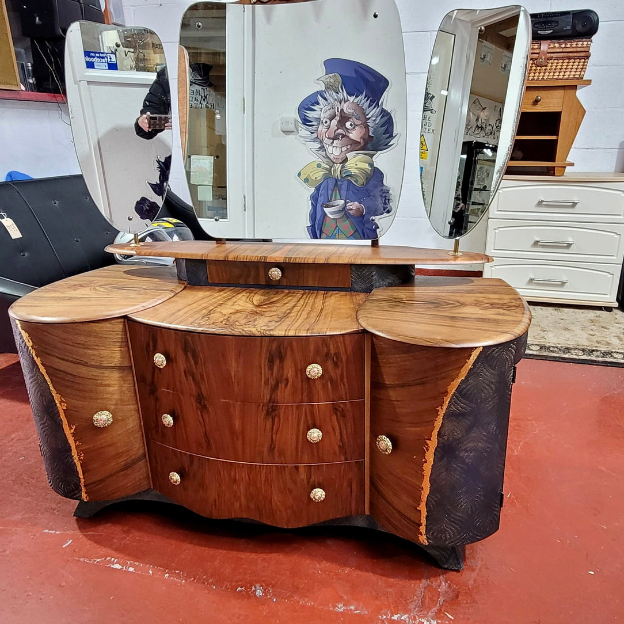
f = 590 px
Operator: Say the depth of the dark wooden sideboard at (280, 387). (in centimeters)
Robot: 146cm
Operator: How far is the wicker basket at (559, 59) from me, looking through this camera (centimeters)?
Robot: 293cm
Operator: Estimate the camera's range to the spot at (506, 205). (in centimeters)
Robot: 316cm
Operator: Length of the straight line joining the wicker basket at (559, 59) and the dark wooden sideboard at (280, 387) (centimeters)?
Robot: 239cm
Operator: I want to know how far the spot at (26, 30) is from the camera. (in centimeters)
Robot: 309cm
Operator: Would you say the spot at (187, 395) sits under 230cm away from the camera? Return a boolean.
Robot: true
